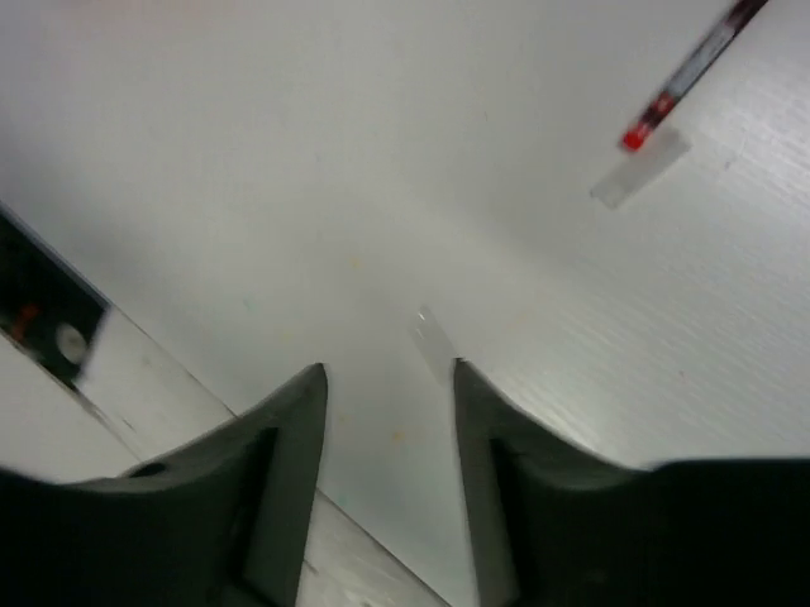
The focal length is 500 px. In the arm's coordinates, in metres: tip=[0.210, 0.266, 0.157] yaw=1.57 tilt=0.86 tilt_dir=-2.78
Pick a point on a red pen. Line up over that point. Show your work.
Red pen: pixel (724, 32)
Spot straight below the gripper: (493, 323)
Gap right in the image ≈ 0.104 m
Gap up in the image ≈ 0.129 m
Image right, in the arm's axes = (cos(yaw), sin(yaw)) = (cos(1.57), sin(1.57)) = (0.001, 1.000)
Image up, in the arm's axes = (-sin(yaw), cos(yaw)) = (-1.000, 0.001)
Move = gap right × image right + gap up × image up = 0.104 × (0.001, 1.000) + 0.129 × (-1.000, 0.001) = (-0.129, 0.104) m
Target = tip + move = (0.210, 0.266) + (-0.129, 0.104) = (0.081, 0.370) m
Distance to move = √((-0.129)² + 0.104²) = 0.166 m
Lined up already (within 0.02 m)? 0.166 ≥ 0.02, so no
